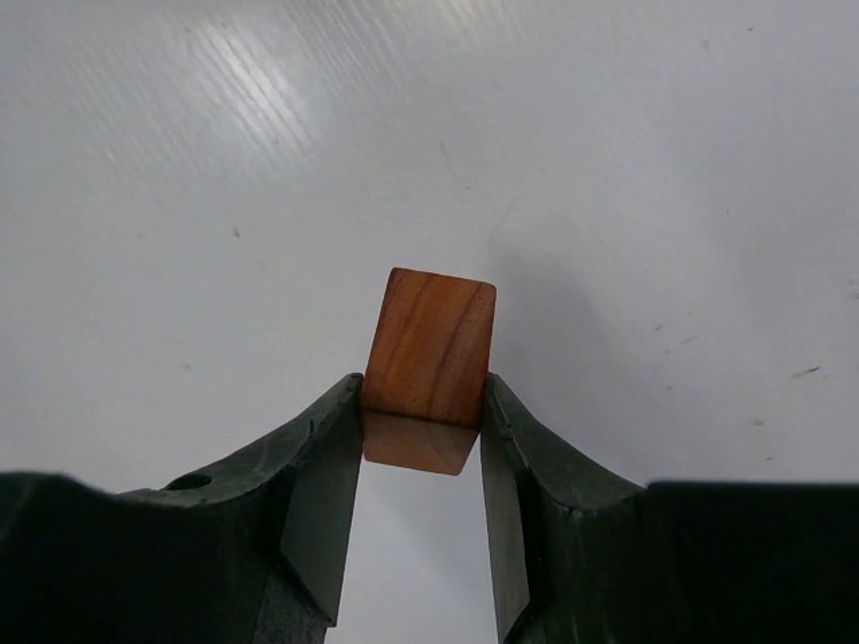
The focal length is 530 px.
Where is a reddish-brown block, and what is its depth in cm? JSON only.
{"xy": [430, 344], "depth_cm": 13.5}
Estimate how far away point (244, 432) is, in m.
0.246
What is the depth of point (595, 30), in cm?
18.0
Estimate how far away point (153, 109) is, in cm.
19.9
